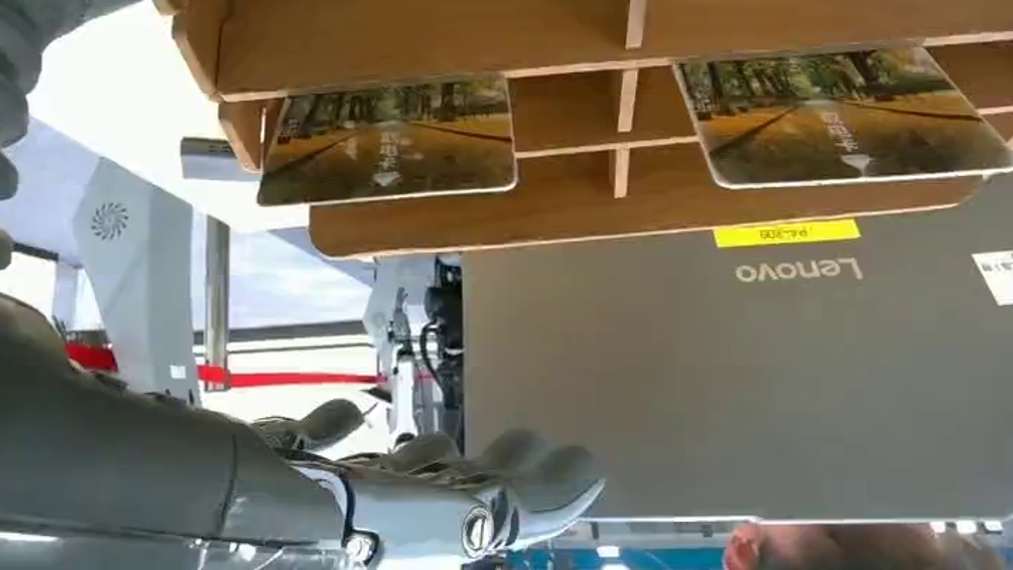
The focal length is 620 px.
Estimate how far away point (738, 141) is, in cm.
13.1
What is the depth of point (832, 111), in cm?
13.3
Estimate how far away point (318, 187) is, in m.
0.137
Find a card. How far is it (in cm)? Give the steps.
Location: (836, 116)
Edges: (695, 126), (974, 109)
Apparent span = sqrt((974 - 695)**2 + (126 - 109)**2) = 280 px
Actual span ~ 5.8 cm
Distance = focal length * actual span / apparent span = 620 * 5.8 / 280 = 12.8 cm
